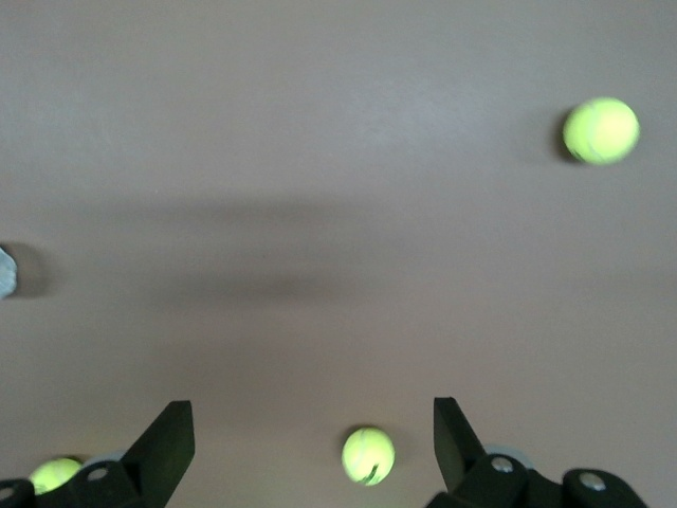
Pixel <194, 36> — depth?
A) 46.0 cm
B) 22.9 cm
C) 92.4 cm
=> A) 46.0 cm
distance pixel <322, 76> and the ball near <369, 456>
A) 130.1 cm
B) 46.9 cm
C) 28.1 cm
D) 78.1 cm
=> B) 46.9 cm
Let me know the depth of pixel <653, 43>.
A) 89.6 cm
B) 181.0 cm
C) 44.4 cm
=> C) 44.4 cm
